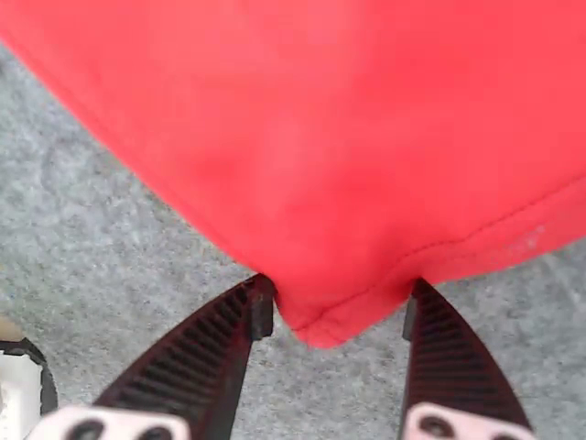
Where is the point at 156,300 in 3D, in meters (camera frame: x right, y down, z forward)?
(-0.055, 0.030, 0.156)

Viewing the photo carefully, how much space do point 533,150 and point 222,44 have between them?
0.081 metres

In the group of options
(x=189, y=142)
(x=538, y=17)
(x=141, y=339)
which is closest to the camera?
(x=538, y=17)

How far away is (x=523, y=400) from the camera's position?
14.3 cm

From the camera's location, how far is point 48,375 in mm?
193

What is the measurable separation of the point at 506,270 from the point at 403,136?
0.052m

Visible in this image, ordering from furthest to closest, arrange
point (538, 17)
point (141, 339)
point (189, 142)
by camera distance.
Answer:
point (141, 339) > point (189, 142) > point (538, 17)

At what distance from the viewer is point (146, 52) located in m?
0.108

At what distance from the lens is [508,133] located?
0.331 ft

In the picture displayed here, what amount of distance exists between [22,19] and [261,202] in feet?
0.265

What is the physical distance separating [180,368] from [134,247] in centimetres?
6.8

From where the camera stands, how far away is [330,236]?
118 millimetres

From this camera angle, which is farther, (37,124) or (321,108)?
(37,124)

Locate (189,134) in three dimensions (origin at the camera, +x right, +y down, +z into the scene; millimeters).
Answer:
(-31, -23, 113)

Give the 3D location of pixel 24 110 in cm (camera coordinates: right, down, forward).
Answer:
(-8.5, -3.4, 12.7)

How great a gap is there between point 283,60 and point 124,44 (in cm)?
4.3

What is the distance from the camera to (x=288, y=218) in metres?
0.119

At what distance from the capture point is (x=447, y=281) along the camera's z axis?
0.124 m

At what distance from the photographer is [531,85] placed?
0.095 meters

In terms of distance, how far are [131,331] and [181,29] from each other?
0.119 metres

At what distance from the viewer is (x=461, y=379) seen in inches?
3.34

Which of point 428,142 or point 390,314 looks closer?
point 428,142
